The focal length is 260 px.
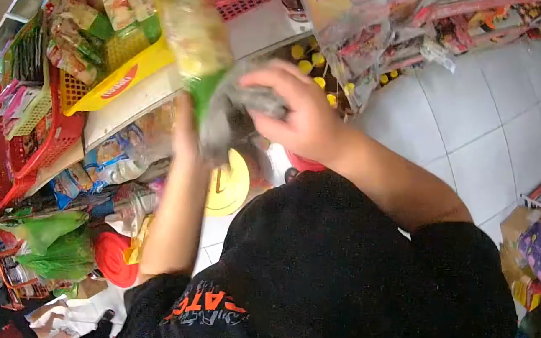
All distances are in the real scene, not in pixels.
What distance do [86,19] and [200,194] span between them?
1.548ft

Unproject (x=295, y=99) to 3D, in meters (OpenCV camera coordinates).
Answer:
(0.023, -0.062, 0.224)

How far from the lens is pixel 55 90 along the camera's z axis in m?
0.373

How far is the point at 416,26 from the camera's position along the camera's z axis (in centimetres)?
34.9

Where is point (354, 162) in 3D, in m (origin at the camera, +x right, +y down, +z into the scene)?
(0.088, -0.007, 0.262)

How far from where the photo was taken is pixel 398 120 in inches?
50.66

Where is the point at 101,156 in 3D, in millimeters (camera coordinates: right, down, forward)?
(-613, -44, 791)

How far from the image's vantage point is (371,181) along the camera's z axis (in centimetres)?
27.0

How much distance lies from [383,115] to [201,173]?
4.122ft

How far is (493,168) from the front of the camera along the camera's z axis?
1.263 meters

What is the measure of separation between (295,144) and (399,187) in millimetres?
137

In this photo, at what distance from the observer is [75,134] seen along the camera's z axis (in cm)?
46.0

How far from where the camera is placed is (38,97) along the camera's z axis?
0.352m

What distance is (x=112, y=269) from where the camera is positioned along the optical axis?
1.174 meters

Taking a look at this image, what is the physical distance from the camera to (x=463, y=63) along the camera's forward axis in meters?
1.122

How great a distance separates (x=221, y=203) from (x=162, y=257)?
737mm
